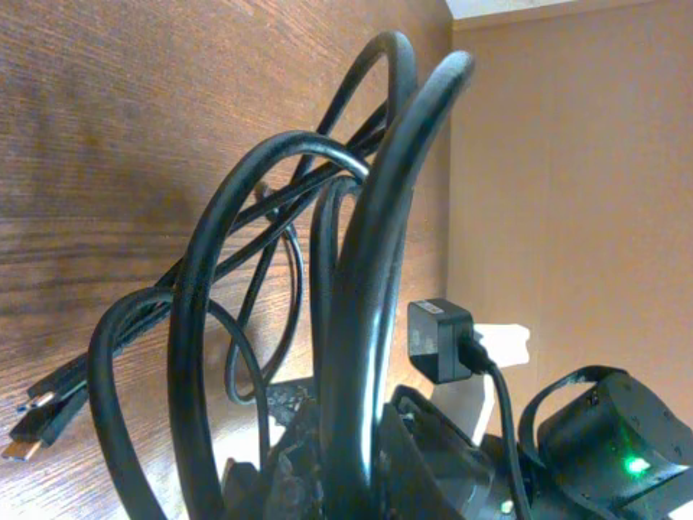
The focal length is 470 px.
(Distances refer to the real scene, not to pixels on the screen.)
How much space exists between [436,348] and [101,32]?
223 mm

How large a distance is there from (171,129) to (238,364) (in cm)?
14.7

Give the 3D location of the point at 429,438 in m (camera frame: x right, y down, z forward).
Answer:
(0.045, 0.096, 0.251)

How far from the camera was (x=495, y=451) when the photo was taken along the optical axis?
27.7 cm

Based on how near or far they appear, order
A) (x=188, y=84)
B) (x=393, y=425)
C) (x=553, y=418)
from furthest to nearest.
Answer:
(x=553, y=418)
(x=188, y=84)
(x=393, y=425)

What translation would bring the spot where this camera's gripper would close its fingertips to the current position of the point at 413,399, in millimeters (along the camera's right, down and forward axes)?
(43, 58, 213)

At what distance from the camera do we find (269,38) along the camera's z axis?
31.8 centimetres

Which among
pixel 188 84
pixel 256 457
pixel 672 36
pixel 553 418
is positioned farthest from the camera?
pixel 672 36

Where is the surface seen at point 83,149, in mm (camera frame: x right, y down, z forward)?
(-109, -46, 196)

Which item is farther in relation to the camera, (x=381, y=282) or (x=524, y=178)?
(x=524, y=178)

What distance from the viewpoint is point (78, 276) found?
0.643 feet

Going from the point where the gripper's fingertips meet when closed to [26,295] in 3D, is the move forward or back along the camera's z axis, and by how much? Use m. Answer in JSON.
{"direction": "forward", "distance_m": 0.082}

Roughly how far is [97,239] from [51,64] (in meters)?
0.070

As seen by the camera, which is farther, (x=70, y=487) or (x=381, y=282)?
(x=70, y=487)

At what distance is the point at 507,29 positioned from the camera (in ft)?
2.802

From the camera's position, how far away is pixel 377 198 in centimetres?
8.2

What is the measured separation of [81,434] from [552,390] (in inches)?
9.94

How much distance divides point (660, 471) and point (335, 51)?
385 mm

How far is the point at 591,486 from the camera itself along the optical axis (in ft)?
0.838

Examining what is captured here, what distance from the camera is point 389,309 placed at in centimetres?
8.3

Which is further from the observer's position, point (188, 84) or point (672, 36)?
point (672, 36)

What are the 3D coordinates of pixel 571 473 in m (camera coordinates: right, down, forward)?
(0.128, 0.121, 0.261)

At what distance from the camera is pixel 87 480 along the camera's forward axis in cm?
20.3

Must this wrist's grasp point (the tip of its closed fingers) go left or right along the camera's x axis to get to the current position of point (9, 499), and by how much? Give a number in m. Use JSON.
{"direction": "left", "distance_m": 0.126}

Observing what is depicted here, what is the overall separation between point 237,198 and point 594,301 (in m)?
0.852

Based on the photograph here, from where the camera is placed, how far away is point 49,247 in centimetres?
18.5

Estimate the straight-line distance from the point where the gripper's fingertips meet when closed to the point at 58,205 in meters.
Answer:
0.157
